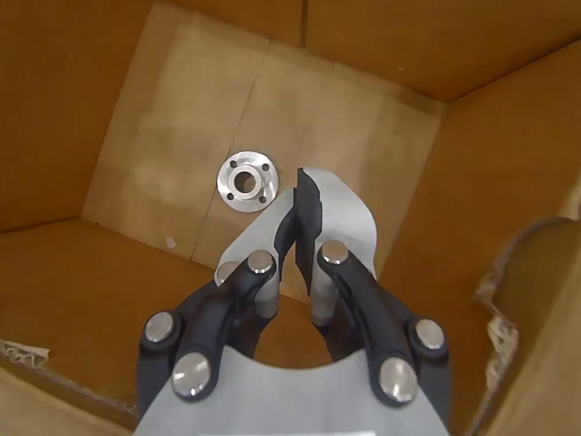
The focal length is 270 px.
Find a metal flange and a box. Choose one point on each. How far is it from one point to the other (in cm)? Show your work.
Metal flange: pixel (246, 180), depth ≈ 24.6 cm
Box: pixel (402, 12), depth ≈ 15.2 cm
Offset across the image ≈ 14.3 cm
Depth offset = 24.6 − 15.2 = 9.4 cm
Distance = √(offset across the image² + depth offset²) = √(14.3² + 9.4²) = 17.1 cm
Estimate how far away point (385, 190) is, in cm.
25.1
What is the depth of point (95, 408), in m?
0.10
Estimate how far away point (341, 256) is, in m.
0.09
